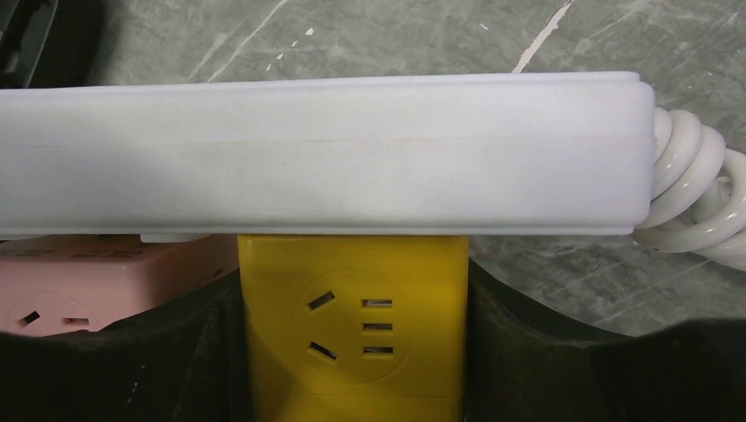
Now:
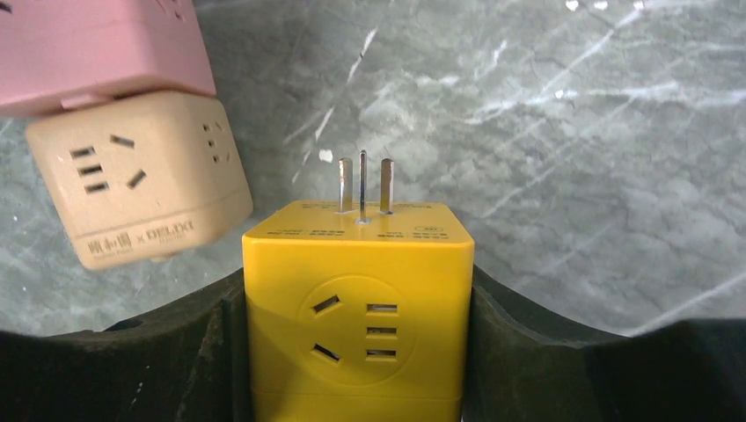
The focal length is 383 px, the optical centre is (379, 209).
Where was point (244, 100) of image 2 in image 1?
hidden
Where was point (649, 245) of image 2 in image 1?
hidden
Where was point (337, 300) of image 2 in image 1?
moved
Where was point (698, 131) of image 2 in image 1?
out of view
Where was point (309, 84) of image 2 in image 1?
hidden
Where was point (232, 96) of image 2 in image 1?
hidden
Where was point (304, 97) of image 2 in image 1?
hidden
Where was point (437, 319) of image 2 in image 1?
moved
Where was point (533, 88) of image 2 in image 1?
hidden
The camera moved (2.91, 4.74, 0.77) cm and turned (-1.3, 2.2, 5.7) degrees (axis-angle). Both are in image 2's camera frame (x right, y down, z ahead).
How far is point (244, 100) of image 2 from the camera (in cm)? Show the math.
Same point in image 1: hidden, so can't triangulate
Estimated depth ≈ 19.1 cm
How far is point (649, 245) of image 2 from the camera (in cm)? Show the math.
Same point in image 1: hidden, so can't triangulate
Estimated depth ≈ 15.3 cm
